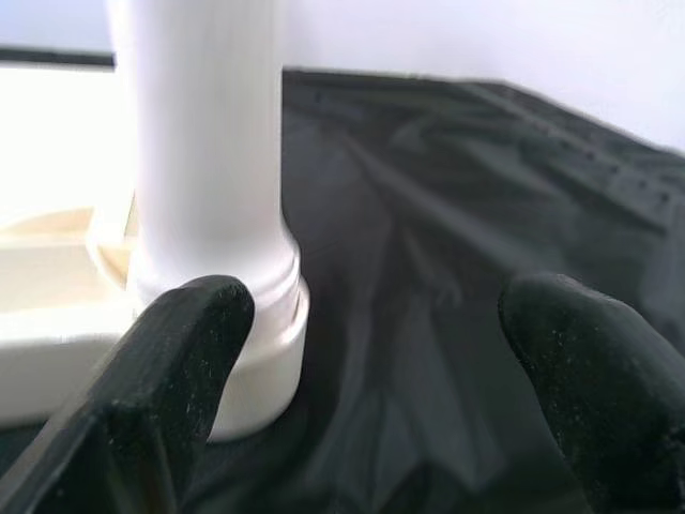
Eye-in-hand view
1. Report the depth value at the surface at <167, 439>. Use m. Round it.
I'd estimate 0.06 m.
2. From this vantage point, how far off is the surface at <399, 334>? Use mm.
Roughly 189 mm from the viewpoint.
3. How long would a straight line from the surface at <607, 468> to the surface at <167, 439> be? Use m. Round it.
It's about 0.07 m.
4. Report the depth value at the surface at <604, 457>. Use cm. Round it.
Close to 7 cm.
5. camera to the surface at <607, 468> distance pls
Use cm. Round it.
I'd estimate 7 cm.
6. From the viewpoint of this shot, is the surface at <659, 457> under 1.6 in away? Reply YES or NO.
NO
